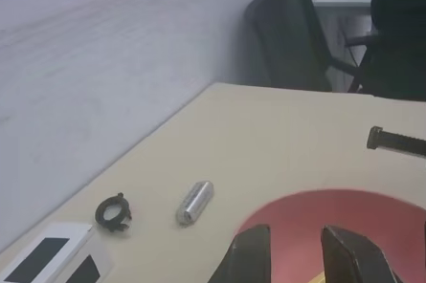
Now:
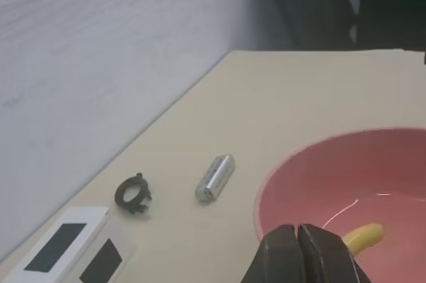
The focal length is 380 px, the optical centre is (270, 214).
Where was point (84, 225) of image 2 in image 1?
[67, 240]
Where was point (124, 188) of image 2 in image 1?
[105, 207]
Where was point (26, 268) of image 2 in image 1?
[6, 279]
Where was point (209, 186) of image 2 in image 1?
[188, 210]
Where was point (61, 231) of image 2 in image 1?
[43, 245]
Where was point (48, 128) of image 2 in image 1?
[32, 145]
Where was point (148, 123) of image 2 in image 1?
[130, 145]
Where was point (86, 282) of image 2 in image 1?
out of view
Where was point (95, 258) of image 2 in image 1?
[75, 273]
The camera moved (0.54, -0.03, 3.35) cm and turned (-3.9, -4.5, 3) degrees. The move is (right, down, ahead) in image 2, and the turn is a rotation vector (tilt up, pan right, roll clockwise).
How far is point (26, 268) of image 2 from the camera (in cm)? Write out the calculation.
Match in image 1: (6, 279)
Lens distortion: too large to triangulate
Depth ≈ 35.7 cm
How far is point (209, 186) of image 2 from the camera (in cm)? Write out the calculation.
Match in image 1: (188, 210)
Lens distortion: small
Without the rotation = (188, 210) rotated by (3.9, 4.5, -3) degrees = (218, 188)
Disparity in x = 218 − 209 = 9 px, too small to triangulate
Depth ≈ 44.1 cm
